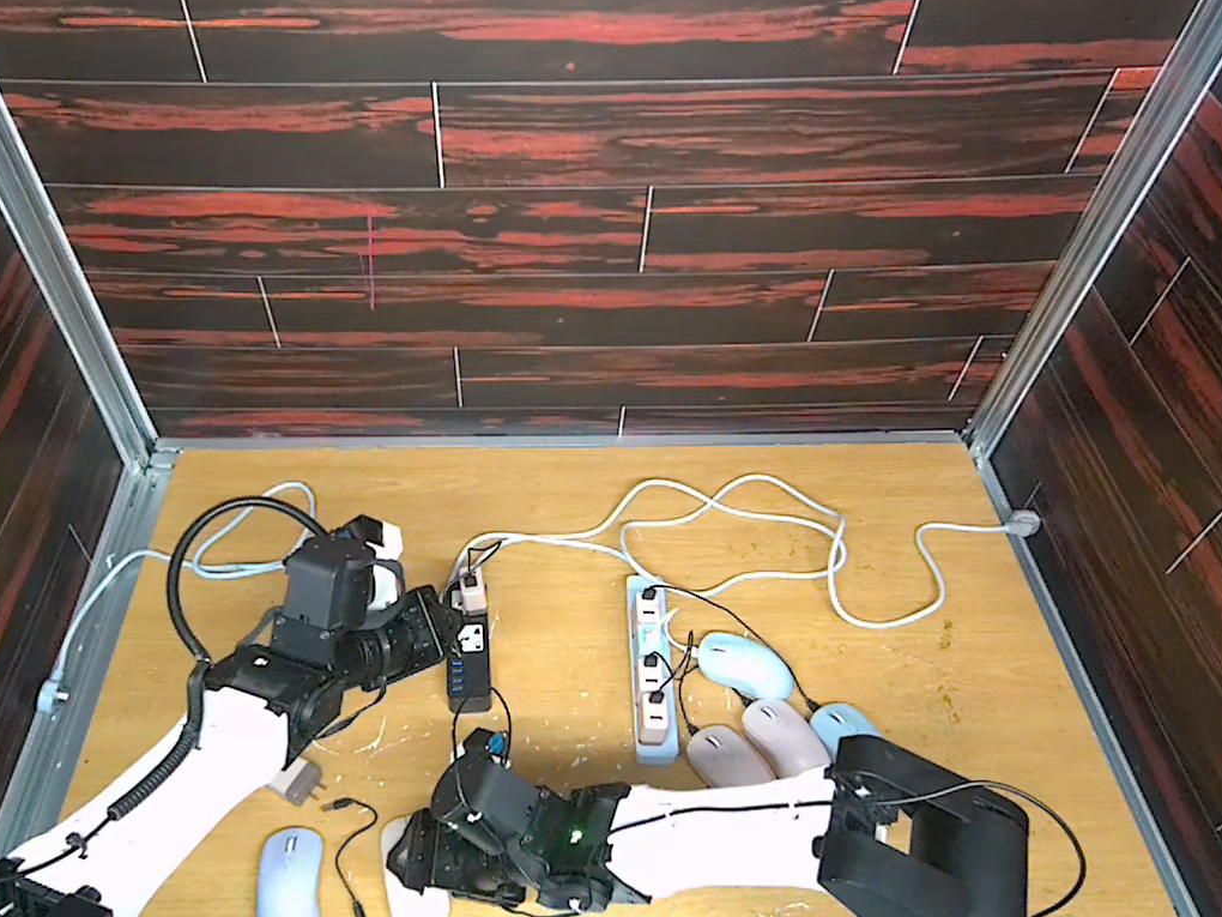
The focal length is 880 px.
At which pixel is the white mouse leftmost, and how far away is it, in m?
(290, 858), 0.838 m
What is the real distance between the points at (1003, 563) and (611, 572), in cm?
49.5
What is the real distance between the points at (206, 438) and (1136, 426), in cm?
115.1
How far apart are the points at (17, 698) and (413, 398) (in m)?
0.593
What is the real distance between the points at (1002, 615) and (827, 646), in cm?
21.7
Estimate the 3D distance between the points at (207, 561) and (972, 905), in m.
0.896
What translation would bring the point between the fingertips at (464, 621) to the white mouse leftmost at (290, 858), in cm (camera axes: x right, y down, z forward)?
-16.5, 22.5, -1.1
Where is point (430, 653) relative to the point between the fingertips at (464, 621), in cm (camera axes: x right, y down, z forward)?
-2.2, 1.6, -10.5
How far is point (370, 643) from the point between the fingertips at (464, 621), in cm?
15.2
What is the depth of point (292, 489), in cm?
116.6
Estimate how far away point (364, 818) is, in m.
0.896
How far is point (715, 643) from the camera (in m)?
0.975
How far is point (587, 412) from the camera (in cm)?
122.3
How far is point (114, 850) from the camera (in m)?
0.463
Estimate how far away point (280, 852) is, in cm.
84.9
